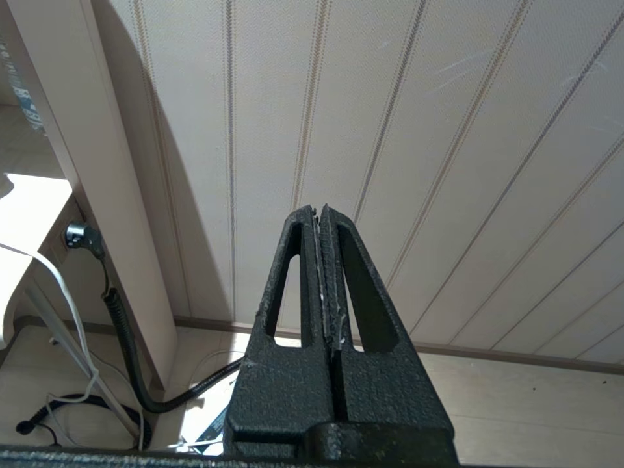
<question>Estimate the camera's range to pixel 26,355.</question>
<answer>124.7 cm</answer>
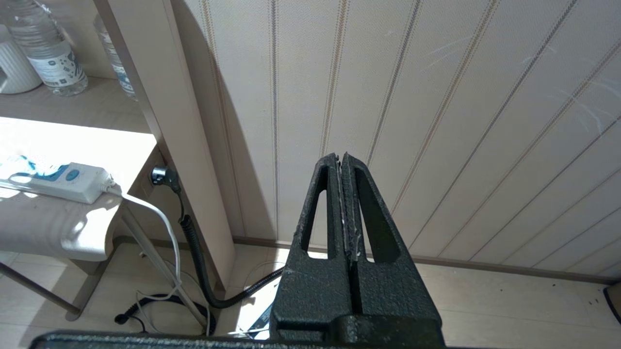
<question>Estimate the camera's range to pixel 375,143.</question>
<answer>78.8 cm</answer>
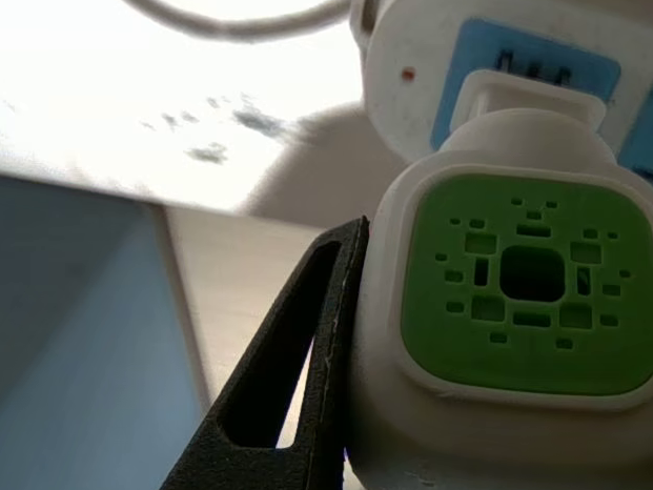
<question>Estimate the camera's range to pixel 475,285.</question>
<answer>9.8 cm</answer>
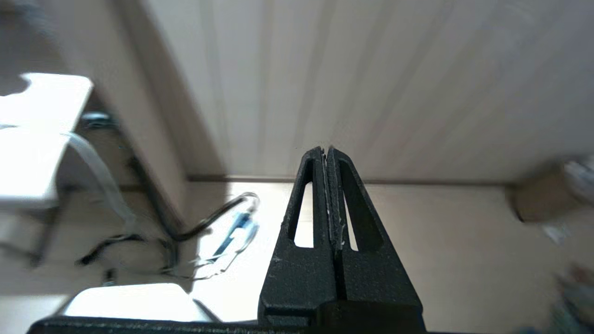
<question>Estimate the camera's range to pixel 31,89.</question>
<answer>51.4 cm</answer>
